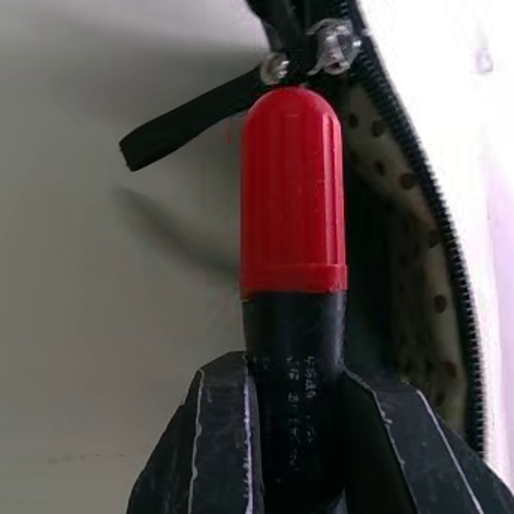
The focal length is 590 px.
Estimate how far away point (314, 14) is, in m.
0.140
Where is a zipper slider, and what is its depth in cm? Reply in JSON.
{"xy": [329, 45], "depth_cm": 13.5}
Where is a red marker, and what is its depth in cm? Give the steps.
Location: (292, 193)
Opposite edges: (254, 376), (340, 375)
Size in the image = √((340 - 254)² + (376 - 375)²) = 86 px
Real size ≈ 1.3 cm
Depth = focal length × real size / size in the image = 590 × 1.3 / 86 = 8.9 cm
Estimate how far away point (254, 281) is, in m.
0.092
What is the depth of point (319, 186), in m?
0.093
